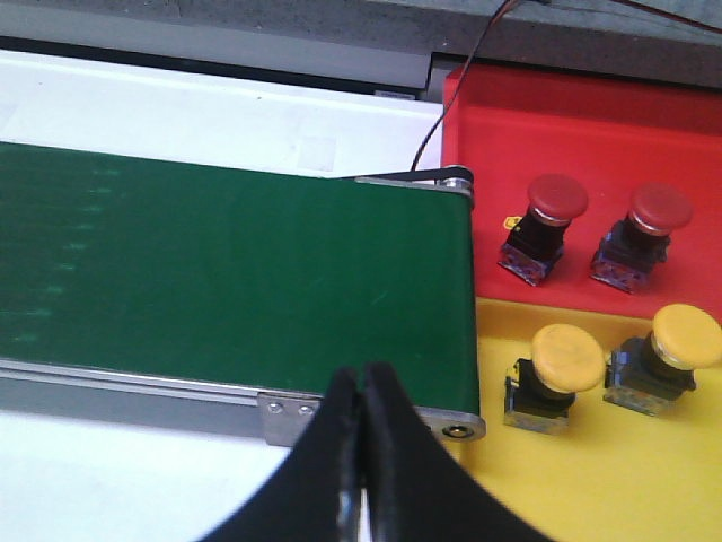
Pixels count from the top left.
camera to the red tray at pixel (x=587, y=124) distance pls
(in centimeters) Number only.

52.1

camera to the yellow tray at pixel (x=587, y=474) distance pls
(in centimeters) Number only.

32.7

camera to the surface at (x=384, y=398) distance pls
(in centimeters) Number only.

9.6

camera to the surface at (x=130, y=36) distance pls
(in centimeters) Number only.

52.0

